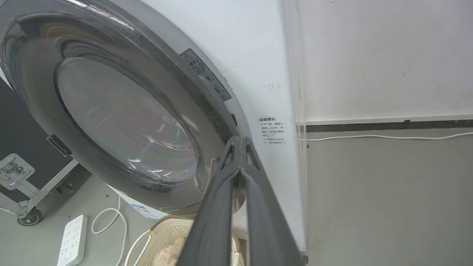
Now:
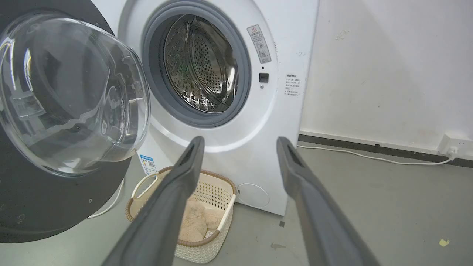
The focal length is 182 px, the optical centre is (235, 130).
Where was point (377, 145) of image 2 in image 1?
[407, 120]
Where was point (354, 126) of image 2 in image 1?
[374, 104]
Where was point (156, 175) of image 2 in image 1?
[148, 233]
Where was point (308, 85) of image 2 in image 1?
[307, 68]
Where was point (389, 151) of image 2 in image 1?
[423, 125]
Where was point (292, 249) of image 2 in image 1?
out of view
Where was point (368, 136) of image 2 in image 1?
[395, 113]
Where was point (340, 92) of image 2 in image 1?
[350, 68]
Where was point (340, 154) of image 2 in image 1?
[363, 140]
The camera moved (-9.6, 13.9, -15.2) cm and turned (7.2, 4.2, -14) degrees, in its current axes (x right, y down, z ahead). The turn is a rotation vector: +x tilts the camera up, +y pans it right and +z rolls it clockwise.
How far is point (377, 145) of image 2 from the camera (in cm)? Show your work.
Same point in image 1: (407, 120)
Lens distortion: too large to triangulate
Estimated depth ≈ 89.9 cm
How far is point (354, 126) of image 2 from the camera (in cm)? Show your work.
Same point in image 1: (374, 104)
Lens distortion: small
Without the rotation = (374, 104) rotated by (-7.2, -4.2, 14) degrees = (354, 159)
Disparity in y = 159 - 126 = 33 px
Pixels from centre = 159 - 130 = 29 px
Depth = (focal length × move down - pixels from centre × move ahead) / disparity = (182 × 13.9 - 29 × (-15.2)) / 33 = (2529.8 - (-440.8)) / 33 = 2970.6 / 33 = 90.0 cm
